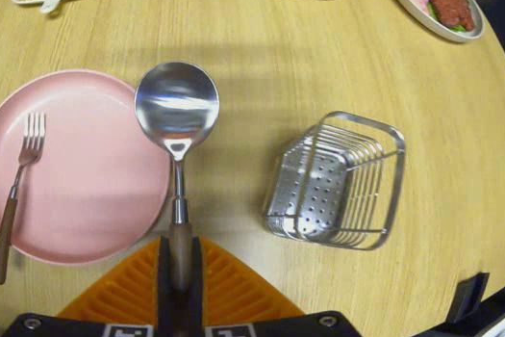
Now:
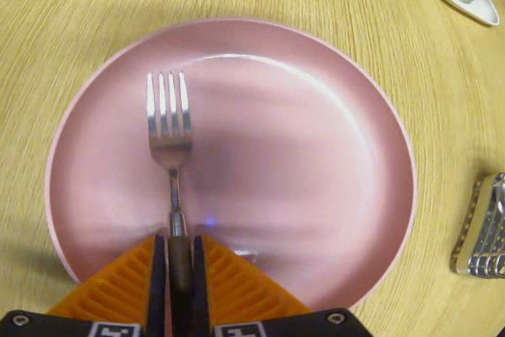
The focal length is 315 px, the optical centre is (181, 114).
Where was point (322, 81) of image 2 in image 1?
[117, 98]
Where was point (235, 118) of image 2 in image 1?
[65, 132]
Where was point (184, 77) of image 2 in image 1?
[38, 112]
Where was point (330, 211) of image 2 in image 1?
[126, 180]
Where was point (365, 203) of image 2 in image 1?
[150, 174]
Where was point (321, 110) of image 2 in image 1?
[117, 117]
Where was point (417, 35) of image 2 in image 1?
[225, 36]
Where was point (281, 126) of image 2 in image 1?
[92, 132]
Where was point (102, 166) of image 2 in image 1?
[3, 168]
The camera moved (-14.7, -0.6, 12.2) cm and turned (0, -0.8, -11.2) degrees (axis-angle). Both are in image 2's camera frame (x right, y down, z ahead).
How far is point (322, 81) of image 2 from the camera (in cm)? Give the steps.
Same point in image 1: (117, 98)
Lens distortion: too large to triangulate
Depth ~ 19.0 cm
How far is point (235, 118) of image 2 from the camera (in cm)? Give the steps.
Same point in image 1: (65, 132)
Lens distortion: too large to triangulate
Depth ~ 18.6 cm
